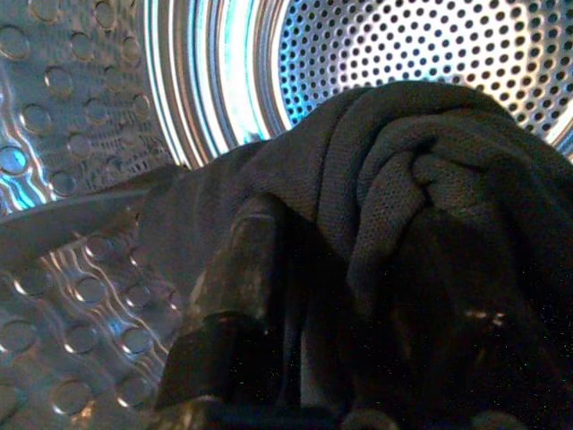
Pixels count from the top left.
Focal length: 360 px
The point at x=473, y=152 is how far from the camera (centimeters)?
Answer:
7.4
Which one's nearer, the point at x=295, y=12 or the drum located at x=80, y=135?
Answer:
drum located at x=80, y=135
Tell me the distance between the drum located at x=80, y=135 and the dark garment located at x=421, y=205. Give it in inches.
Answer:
13.8
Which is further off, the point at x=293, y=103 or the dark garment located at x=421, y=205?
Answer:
point at x=293, y=103
